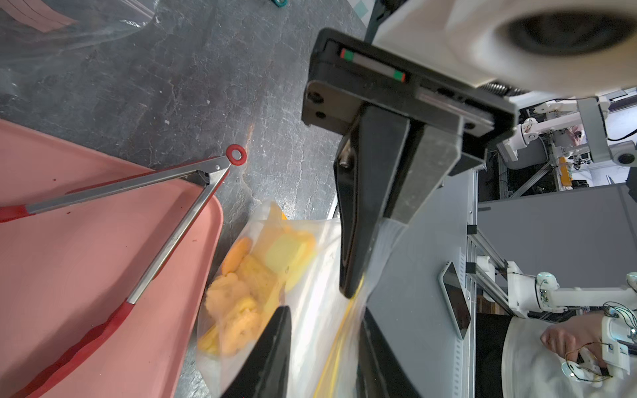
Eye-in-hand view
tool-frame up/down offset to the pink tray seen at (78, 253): down: 0.04 m
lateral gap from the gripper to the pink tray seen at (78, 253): left: 0.20 m
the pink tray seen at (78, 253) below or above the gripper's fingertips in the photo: above
